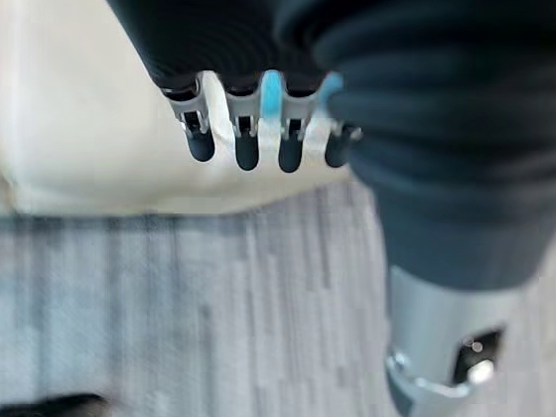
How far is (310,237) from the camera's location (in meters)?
0.956

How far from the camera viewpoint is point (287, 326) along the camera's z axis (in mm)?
869

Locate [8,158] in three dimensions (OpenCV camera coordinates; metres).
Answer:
(-0.235, -0.044, 0.284)

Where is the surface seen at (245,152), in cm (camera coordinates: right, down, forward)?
(-1.8, -3.1, 17.5)

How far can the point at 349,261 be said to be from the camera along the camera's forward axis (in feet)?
3.485

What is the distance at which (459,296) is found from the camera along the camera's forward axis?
0.062 meters

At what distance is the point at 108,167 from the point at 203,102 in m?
0.225

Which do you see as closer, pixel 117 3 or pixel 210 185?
pixel 117 3

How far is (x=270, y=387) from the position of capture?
814 millimetres

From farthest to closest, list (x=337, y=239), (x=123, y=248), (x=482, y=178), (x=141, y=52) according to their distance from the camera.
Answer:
(x=337, y=239), (x=123, y=248), (x=141, y=52), (x=482, y=178)

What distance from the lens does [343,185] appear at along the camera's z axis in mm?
1079

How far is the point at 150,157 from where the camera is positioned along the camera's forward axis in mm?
333

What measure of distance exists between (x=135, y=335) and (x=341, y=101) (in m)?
0.708

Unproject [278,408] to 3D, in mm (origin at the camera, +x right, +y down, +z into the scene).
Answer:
(2, 534, 822)

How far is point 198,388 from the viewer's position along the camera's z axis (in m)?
0.702

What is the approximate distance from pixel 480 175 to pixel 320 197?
95.6 cm

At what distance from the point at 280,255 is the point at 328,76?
79.1 cm

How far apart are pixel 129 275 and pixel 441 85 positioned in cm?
70.3

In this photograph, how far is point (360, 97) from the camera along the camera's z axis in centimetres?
6.3

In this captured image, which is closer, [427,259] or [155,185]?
[427,259]

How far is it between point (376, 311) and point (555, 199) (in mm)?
1188

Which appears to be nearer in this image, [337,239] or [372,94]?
[372,94]

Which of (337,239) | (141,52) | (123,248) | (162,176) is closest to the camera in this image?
(141,52)
